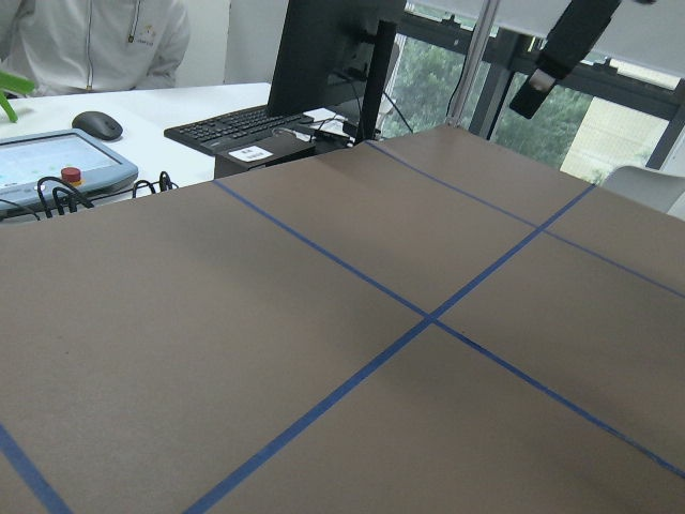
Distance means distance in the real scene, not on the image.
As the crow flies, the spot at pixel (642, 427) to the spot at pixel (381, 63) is 34.7 inches.
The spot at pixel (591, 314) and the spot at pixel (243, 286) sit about 18.2 inches from each other.
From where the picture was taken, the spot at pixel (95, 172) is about 34.1 inches away.
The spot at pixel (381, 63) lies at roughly 43.5 inches from the camera.
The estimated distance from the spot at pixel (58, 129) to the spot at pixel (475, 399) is 40.2 inches.
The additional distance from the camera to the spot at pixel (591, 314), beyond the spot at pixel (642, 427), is 6.6 inches.
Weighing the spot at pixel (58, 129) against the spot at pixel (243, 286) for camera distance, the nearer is the spot at pixel (243, 286).
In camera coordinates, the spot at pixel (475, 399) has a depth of 19.2 inches.
